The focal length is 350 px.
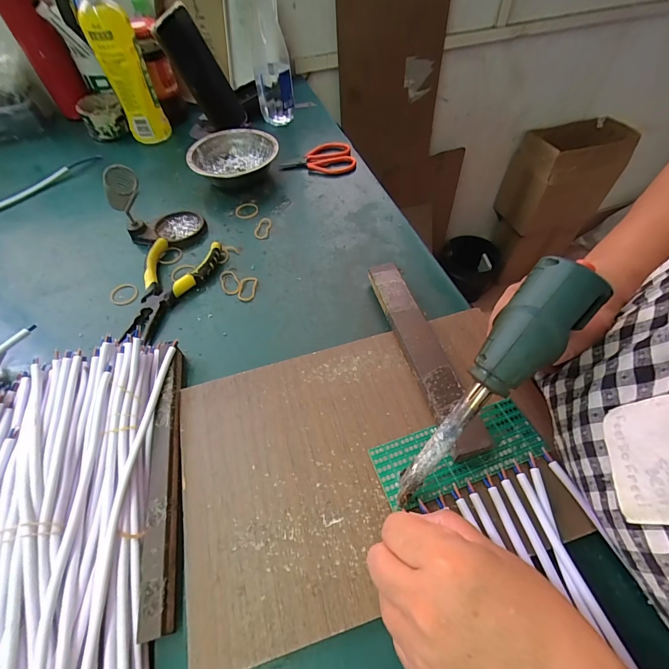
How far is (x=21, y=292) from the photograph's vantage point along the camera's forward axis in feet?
1.302

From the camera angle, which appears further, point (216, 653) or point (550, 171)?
point (550, 171)

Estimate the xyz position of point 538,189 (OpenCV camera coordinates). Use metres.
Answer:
(0.551, -0.392, 0.935)

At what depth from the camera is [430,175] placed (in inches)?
35.91

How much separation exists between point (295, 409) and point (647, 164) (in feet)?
4.704

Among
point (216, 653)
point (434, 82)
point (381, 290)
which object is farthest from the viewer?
point (434, 82)

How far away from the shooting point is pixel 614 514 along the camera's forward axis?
0.182 metres

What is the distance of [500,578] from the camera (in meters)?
0.164

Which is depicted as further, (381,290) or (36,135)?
(36,135)

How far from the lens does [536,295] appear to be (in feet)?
0.663

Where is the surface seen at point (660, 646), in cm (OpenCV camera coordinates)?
(19.2, 18.4, 20.5)

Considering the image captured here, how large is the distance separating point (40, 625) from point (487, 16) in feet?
3.162

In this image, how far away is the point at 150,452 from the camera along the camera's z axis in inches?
10.73

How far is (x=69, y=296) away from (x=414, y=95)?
0.723 meters

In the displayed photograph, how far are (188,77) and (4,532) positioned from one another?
579mm

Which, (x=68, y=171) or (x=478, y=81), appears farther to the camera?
(x=478, y=81)

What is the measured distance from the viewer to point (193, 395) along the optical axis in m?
0.310

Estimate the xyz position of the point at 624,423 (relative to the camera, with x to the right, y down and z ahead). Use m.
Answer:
(0.152, 0.047, 0.181)

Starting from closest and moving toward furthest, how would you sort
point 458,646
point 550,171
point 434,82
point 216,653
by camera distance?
point 458,646 → point 216,653 → point 434,82 → point 550,171

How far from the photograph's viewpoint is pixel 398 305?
340 millimetres

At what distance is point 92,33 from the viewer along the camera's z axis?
45.9 centimetres

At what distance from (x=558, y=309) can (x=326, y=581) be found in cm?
22.1

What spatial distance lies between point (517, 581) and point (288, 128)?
2.083ft
